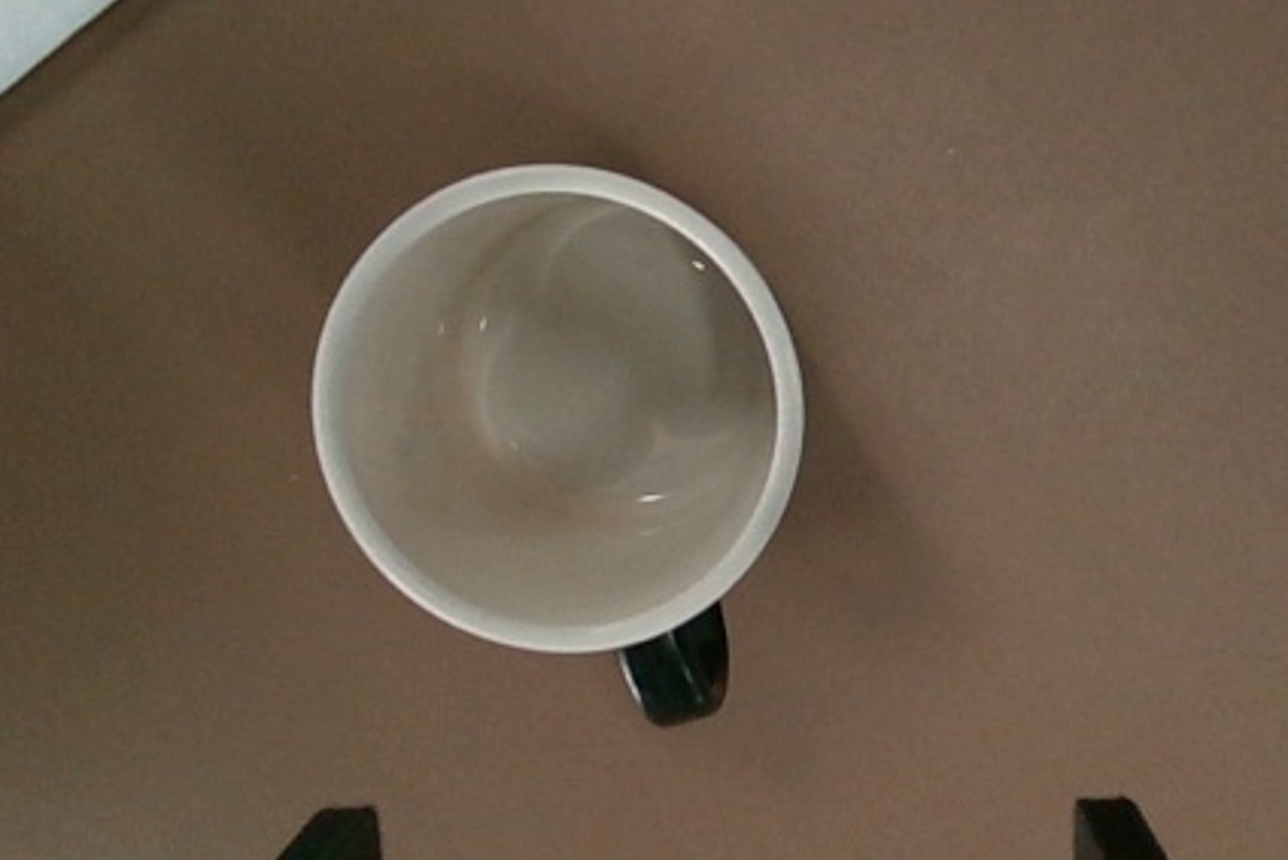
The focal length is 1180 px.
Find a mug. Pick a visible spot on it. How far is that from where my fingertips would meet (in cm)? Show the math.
Where the fingertips would meet: at (731, 818), depth ≈ 16.4 cm
Mug: at (563, 408), depth ≈ 31.4 cm
Forward = object depth - fingertip depth = 31.4 - 16.4 = 15.0 cm
Right of the fingertips ≈ -5.5 cm
Down from the fingertips ≈ -5.5 cm
Total distance = √(forward² + right² + down²) = √(15.0² + (-5.5)² + (-5.5)²) = 16.9 cm
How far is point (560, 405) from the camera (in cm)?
31.4
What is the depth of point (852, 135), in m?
0.304
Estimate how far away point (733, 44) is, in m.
0.301
